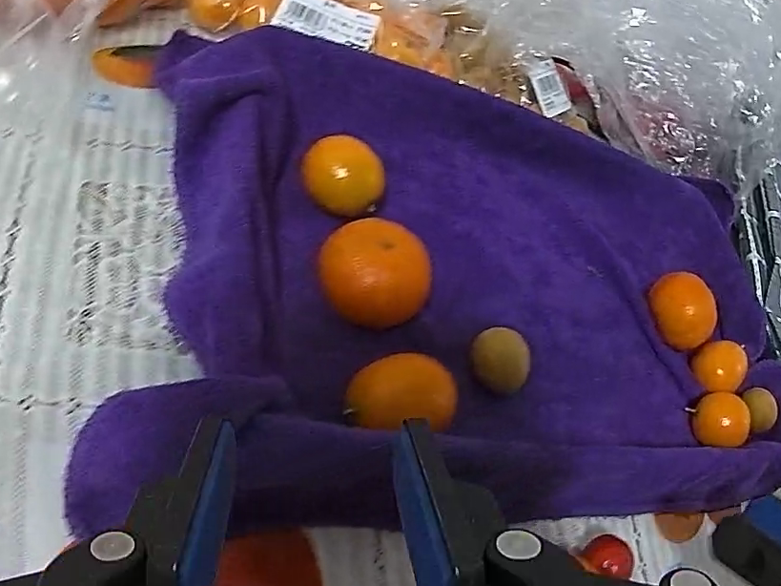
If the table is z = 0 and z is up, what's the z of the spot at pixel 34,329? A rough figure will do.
Approximately 0 mm

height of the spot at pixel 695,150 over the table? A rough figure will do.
Approximately 50 mm

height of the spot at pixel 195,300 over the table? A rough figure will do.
Approximately 28 mm

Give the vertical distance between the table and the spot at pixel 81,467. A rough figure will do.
Approximately 21 mm

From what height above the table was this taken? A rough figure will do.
Approximately 172 mm

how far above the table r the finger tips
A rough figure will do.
Approximately 55 mm

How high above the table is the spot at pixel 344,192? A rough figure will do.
Approximately 22 mm

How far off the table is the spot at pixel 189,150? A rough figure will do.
Approximately 24 mm

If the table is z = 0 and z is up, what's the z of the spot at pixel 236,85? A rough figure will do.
Approximately 42 mm

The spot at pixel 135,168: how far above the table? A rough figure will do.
Approximately 0 mm

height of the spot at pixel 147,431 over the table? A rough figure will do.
Approximately 31 mm

